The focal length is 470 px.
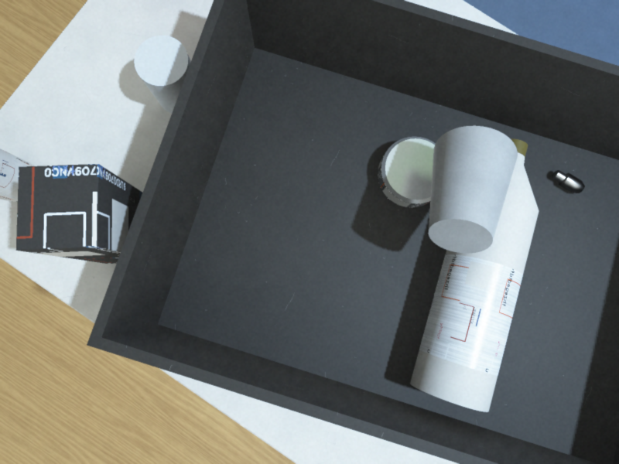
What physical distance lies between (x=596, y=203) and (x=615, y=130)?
0.336 ft

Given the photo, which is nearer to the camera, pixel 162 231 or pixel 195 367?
pixel 195 367

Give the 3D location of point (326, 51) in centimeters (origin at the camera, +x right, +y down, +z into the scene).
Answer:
(2.1, -22.3, 57.7)

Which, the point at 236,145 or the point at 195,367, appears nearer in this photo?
the point at 195,367

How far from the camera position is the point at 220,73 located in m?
0.511

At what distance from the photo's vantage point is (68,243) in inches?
15.61

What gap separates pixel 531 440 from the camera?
1.867 ft

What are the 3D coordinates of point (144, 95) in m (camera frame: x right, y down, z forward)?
(-0.217, -0.179, 0.614)

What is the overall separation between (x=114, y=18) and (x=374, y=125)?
378mm

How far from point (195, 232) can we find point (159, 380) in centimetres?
73.8

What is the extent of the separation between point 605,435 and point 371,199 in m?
0.407

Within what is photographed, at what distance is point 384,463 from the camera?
0.564 metres

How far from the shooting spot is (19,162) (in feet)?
1.817

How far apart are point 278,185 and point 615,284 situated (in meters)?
0.449

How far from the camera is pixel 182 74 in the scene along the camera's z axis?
529 mm

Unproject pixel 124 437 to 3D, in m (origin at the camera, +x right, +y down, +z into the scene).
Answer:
(-0.458, 0.510, 1.162)

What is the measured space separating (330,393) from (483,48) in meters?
0.386

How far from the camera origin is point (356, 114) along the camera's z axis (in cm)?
61.6

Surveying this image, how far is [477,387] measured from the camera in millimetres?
491

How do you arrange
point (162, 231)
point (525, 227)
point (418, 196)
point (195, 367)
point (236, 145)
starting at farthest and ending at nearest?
point (236, 145), point (418, 196), point (525, 227), point (162, 231), point (195, 367)

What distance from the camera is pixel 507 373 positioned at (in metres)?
0.579

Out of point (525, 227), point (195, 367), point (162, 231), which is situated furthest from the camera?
point (525, 227)
